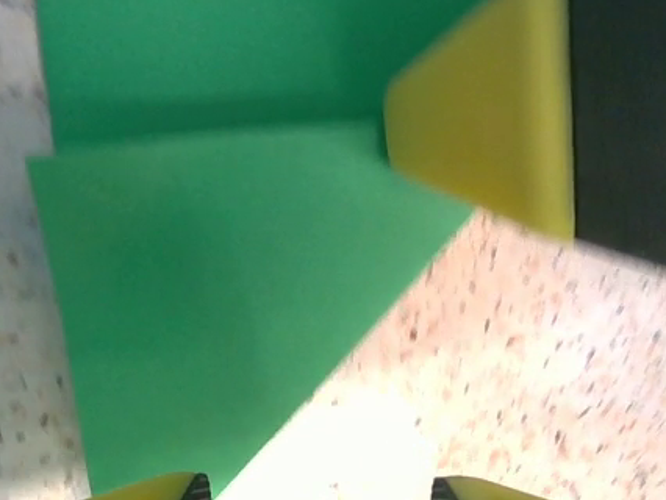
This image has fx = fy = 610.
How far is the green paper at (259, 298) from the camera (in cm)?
11.9
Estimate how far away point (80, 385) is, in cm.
11.6
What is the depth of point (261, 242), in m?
0.119
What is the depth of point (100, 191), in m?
0.114
